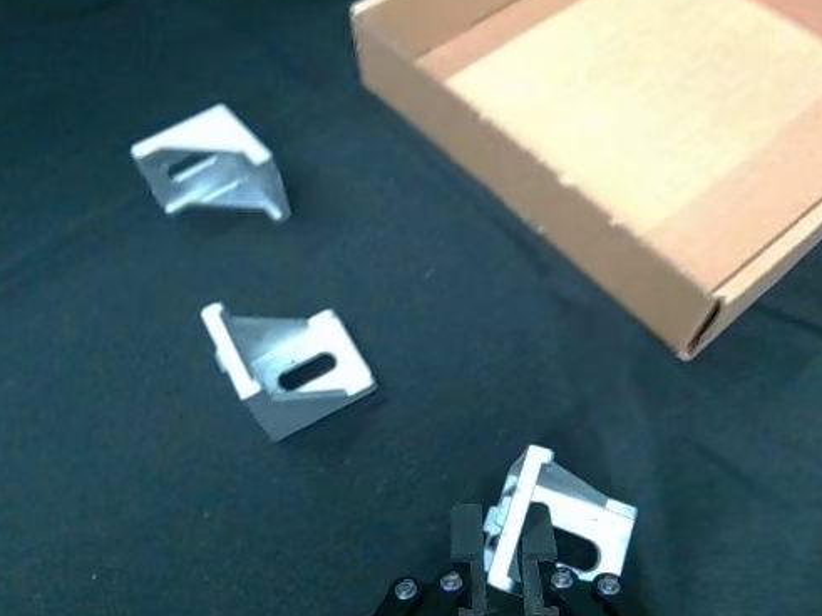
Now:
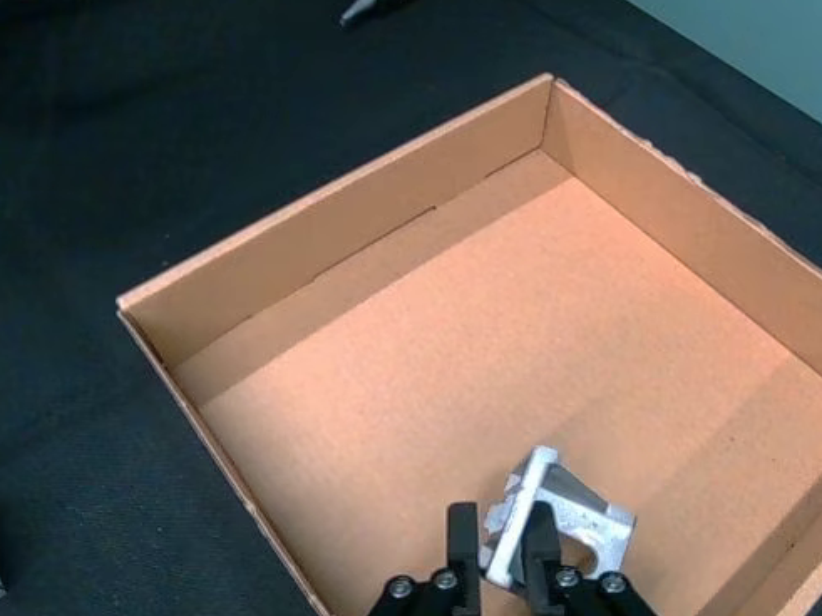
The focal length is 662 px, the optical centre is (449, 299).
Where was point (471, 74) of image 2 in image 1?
out of view
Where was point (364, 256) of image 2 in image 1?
[511, 9]
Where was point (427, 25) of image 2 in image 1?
out of view
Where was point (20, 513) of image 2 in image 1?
[291, 168]
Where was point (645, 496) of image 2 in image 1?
[753, 149]
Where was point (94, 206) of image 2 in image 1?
out of view
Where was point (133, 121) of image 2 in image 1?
out of view
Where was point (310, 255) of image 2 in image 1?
out of view
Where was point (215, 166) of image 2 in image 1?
out of view
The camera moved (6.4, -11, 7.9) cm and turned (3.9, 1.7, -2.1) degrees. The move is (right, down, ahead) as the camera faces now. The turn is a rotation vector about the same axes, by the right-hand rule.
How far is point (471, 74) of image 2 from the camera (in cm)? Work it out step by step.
Same point in image 1: out of view, so can't triangulate
Depth: about 35.3 cm
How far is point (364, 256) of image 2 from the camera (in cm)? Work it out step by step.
Same point in image 1: (511, 9)
Lens distortion: small
Without the rotation = (511, 9) rotated by (-3.9, -1.7, 2.1) degrees = (499, 64)
Disparity in y = 64 - 256 = -192 px
Pixels from centre = 64 - 299 = -235 px
Depth = (focal length * move down - pixels from centre * move ahead) / disparity = (662 * (-11) - (-235) * 7.9) / (-192) = (-7282 - (-1856.5)) / (-192) = -5425.5 / (-192) = 28.3 cm
